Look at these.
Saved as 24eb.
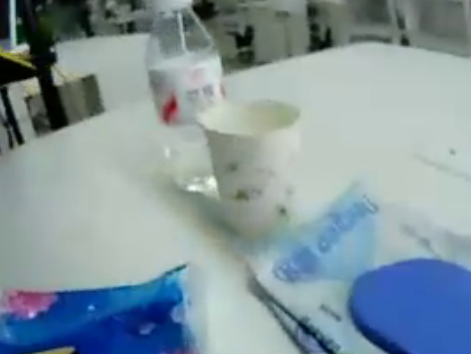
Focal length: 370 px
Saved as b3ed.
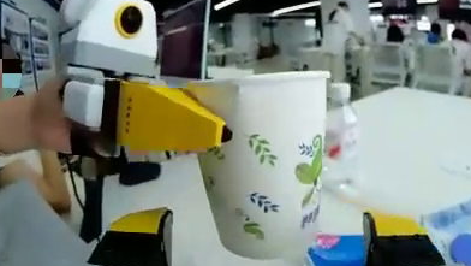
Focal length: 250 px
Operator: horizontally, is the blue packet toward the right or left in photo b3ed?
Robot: Right
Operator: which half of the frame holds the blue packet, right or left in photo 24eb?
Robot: Left
